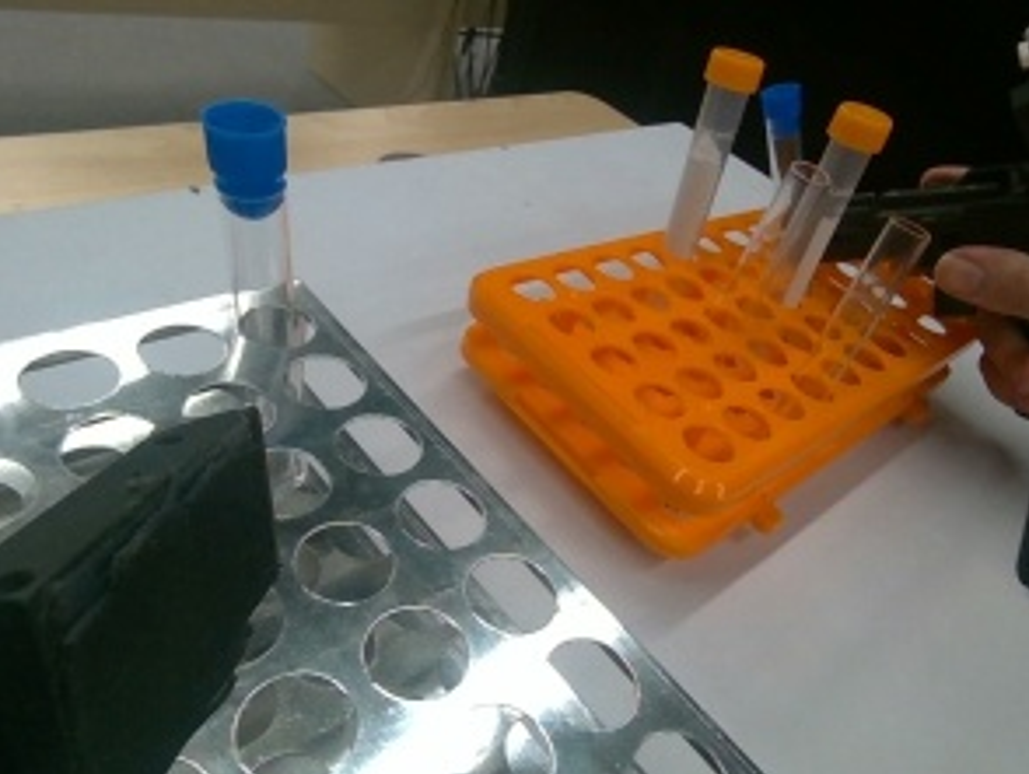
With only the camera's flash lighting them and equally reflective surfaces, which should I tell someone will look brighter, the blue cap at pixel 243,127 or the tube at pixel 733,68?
The blue cap.
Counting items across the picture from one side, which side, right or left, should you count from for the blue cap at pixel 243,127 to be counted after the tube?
Right.
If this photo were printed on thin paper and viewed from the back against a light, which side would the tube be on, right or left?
Left.
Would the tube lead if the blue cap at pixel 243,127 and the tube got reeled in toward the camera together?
No.
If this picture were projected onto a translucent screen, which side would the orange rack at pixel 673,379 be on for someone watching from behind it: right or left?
Left.
